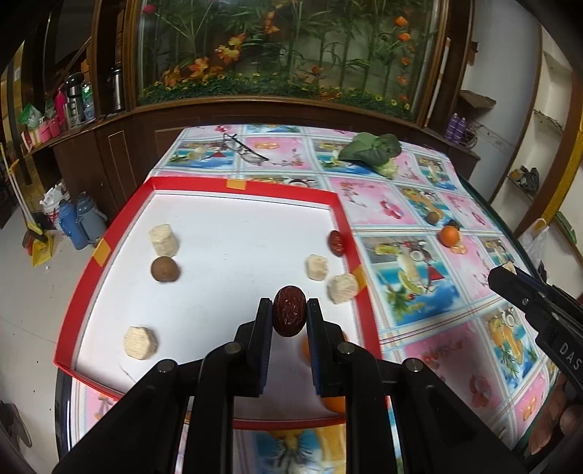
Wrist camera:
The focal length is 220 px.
Looking at this photo, what's the depth of the red date @ 289,310?
The red date @ 289,310 sits about 4.4 inches away.

If you measured straight from the red date @ 289,310 to the red tray @ 204,184 with a ruler, what would you get?
It comes to 8.4 inches.

What's the camera's distance to the red tray @ 204,184?
About 10.2 inches.

How much further from the lens than pixel 145,188 is pixel 347,178?
5.2 inches behind.

Guess how far pixel 265,419 is from the lens.
It's roughly 4.6 inches from the lens.

